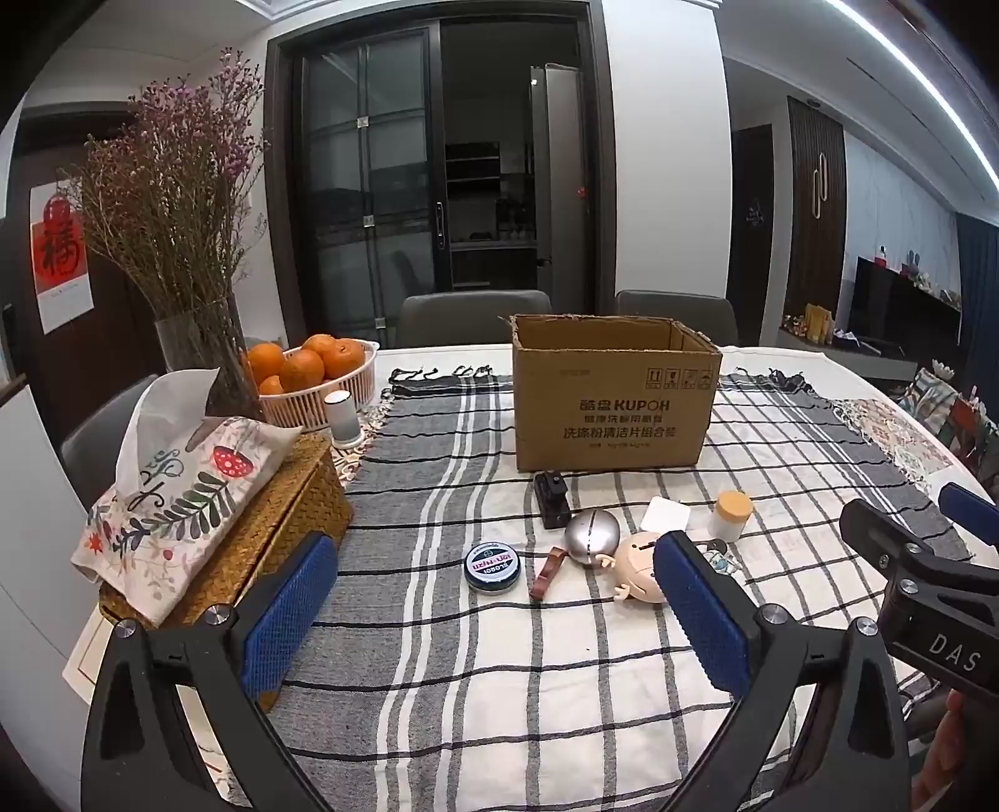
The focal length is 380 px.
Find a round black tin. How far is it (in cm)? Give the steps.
Location: (492, 565)
Edges: (462, 565), (521, 569)
Size in pixels = sqrt((521 - 462)^2 + (569 - 565)^2) = 59 px
Physical size: about 5.0 cm
Depth = focal length * physical size / size in pixels = 380 * 5.0 / 59 = 32.2 cm
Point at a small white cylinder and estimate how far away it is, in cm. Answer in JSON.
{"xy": [343, 418], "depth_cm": 49.2}
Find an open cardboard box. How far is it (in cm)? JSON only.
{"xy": [615, 400], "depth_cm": 39.1}
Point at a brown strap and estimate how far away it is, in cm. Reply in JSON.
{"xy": [546, 571], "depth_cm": 30.1}
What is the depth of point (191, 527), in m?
0.199
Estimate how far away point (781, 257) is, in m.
2.170
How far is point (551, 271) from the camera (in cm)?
174.9
